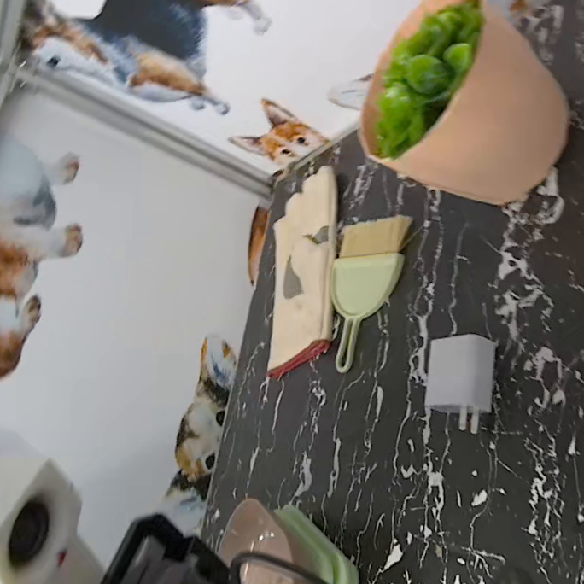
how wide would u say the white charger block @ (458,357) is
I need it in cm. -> about 5.2 centimetres
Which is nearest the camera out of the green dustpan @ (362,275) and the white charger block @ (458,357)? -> the white charger block
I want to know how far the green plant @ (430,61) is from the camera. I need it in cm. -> about 37.8 centimetres
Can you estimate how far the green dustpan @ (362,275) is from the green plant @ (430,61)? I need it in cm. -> about 28.5 centimetres
